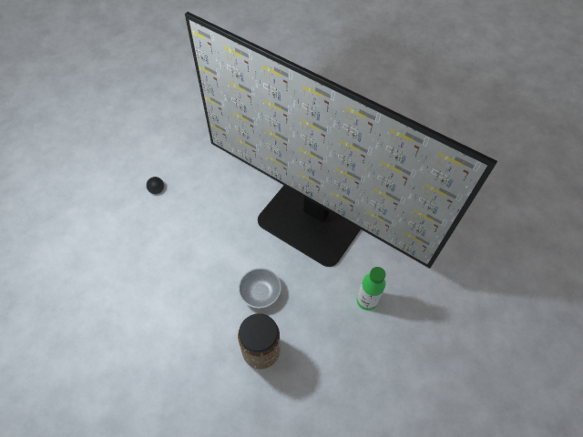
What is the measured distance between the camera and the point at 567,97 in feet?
4.46

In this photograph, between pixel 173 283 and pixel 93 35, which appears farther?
pixel 93 35

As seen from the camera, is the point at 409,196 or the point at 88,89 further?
the point at 88,89

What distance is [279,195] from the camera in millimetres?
1169

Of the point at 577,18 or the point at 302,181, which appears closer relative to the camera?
the point at 302,181

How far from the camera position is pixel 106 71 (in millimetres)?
1391

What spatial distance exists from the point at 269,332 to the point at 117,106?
2.657 feet

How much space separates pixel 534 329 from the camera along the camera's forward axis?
101.8cm

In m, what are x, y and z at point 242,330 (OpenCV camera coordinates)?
(-0.090, 0.207, 0.880)

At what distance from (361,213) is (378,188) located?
0.357ft

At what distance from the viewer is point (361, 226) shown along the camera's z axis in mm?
1021

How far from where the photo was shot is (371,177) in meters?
0.87

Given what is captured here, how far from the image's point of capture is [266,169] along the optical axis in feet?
3.54

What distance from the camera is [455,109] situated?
4.372 ft

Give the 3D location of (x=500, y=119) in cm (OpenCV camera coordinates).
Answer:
(57.5, -27.2, 131.6)

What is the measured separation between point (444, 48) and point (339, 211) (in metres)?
0.75

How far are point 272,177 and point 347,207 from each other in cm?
19.7
